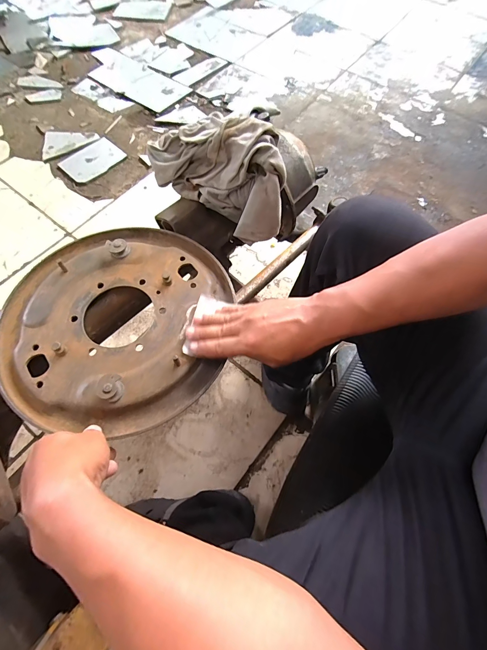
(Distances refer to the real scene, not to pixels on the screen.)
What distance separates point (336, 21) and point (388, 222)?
5.518 feet

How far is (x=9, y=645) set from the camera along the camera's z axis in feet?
1.370

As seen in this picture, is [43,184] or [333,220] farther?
[43,184]

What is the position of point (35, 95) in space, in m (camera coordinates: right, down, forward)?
(-0.766, -0.844, 1.124)

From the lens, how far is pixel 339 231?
357 millimetres

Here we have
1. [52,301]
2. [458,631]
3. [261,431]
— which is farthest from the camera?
[261,431]

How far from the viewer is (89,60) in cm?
122.1

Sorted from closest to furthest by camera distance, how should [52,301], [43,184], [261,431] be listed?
[52,301] < [261,431] < [43,184]

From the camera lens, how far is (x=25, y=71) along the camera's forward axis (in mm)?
1163

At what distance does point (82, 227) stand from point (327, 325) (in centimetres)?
87.2

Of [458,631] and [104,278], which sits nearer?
[458,631]

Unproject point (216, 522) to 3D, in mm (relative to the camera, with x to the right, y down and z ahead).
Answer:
(-40, 298, 460)

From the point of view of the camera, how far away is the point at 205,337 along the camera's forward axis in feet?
1.207

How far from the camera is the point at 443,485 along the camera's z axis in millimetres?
291

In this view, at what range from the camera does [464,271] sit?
27.1 cm

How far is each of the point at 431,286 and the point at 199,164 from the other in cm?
36.4

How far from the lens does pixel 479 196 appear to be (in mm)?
971

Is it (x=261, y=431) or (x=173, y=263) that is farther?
(x=261, y=431)

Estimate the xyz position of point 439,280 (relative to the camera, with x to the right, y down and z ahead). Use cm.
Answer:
(17.9, -4.0, 27.9)

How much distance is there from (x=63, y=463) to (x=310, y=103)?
1375mm

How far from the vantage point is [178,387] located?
37.4 centimetres

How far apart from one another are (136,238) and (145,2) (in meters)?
1.661

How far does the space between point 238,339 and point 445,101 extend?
1.420 m
